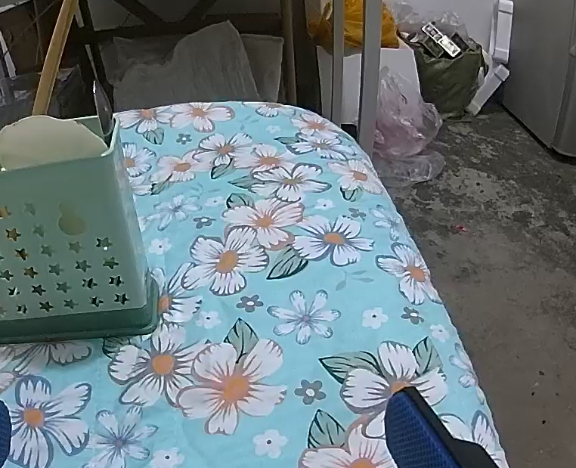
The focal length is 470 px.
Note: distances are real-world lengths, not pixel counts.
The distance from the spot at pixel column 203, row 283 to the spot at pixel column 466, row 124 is 179.7 cm.
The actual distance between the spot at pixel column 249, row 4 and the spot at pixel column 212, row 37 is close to 46.0 cm.
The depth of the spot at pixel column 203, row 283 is 34.5 cm.
